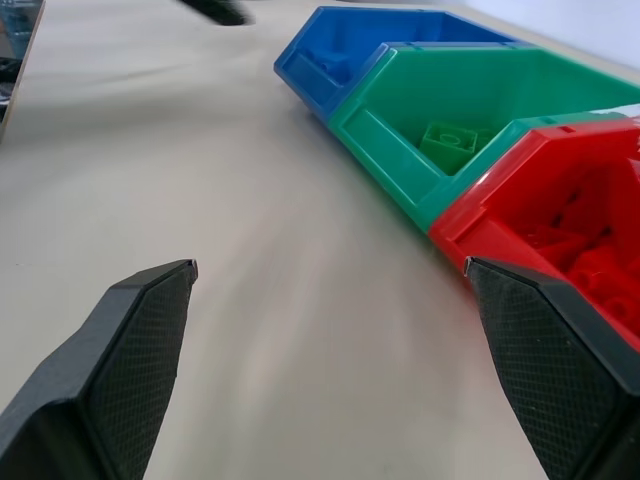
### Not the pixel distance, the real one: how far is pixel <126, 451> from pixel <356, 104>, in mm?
240 millimetres

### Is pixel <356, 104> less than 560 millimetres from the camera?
yep

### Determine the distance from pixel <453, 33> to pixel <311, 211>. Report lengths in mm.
272 millimetres

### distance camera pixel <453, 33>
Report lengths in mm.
389 millimetres

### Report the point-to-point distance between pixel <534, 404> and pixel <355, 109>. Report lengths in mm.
222 millimetres

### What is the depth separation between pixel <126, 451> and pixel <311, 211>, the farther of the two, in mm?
185 millimetres

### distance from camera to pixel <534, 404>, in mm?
73 millimetres

